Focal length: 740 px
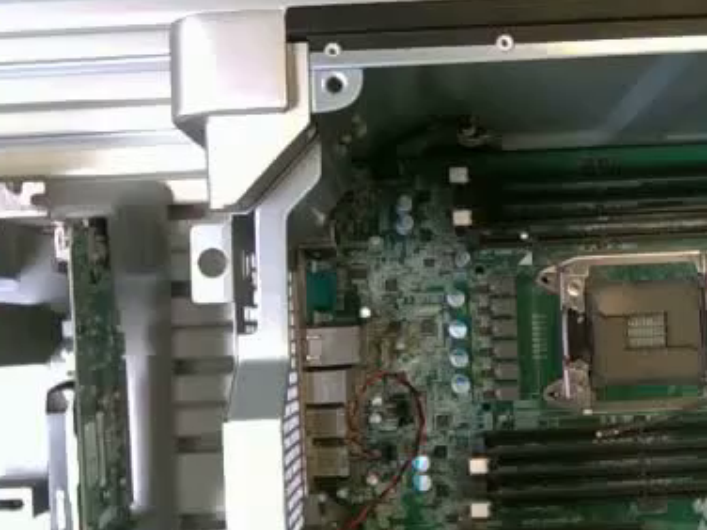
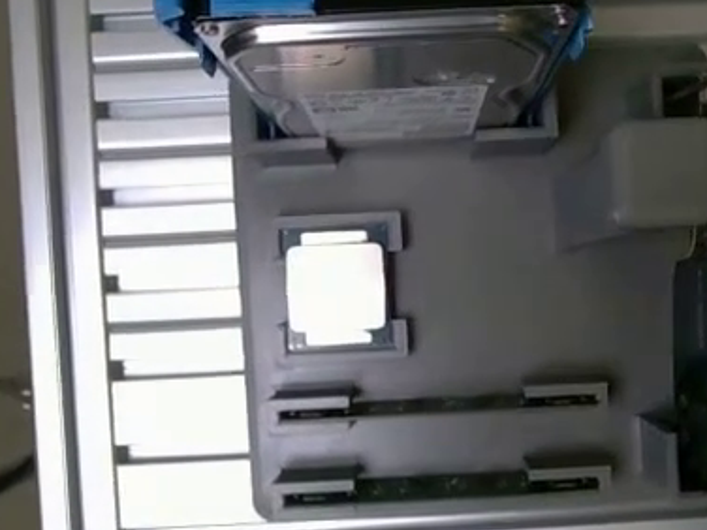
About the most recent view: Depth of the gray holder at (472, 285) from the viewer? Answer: Approximately 33 centimetres.
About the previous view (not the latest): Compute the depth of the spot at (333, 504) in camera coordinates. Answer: Roughly 35 centimetres.
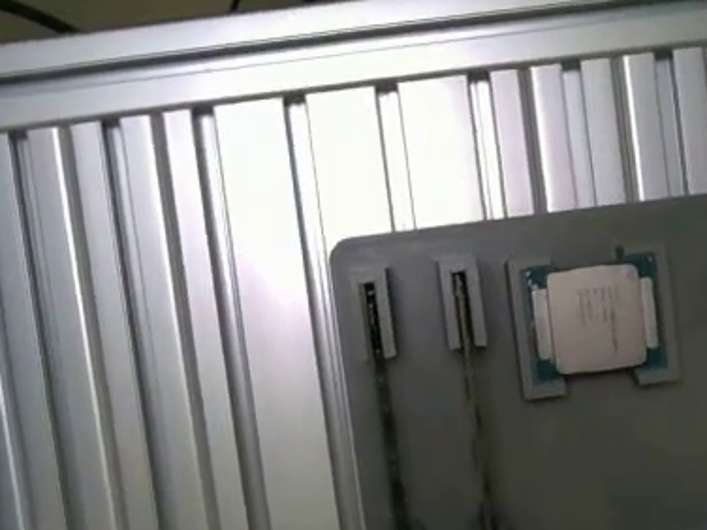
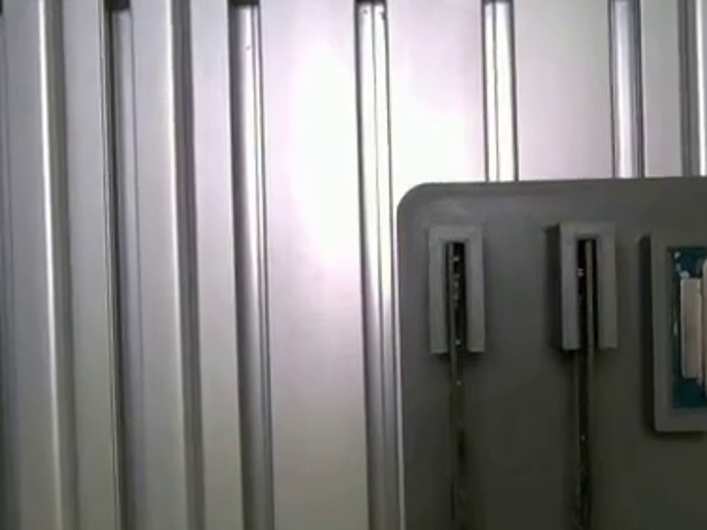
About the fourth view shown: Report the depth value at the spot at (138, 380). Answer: Depth: 24 centimetres.
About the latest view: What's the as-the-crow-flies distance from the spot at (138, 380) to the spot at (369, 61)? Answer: About 13 centimetres apart.
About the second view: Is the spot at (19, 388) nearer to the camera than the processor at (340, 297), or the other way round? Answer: The processor at (340, 297) is nearer the lens.
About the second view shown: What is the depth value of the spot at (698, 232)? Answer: I'd say 28 centimetres.
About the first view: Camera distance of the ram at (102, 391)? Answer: I'd say 33 centimetres.
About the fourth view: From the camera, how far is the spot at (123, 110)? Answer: 25 centimetres or so.
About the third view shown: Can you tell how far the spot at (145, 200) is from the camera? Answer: It's 33 centimetres away.
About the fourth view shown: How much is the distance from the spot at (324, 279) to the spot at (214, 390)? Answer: Around 5 centimetres.
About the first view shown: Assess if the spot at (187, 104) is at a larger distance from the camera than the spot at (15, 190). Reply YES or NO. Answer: NO.
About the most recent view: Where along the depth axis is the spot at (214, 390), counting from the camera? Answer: It's 24 centimetres away.
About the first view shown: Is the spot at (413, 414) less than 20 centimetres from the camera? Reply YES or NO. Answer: NO.
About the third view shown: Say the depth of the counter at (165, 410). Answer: Approximately 33 centimetres.
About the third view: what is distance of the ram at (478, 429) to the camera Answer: It's about 30 centimetres away.
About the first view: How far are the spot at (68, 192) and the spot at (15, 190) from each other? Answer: 13 centimetres or so.
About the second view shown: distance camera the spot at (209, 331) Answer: Looks like 35 centimetres.
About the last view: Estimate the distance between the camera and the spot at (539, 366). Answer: Its depth is about 22 centimetres.
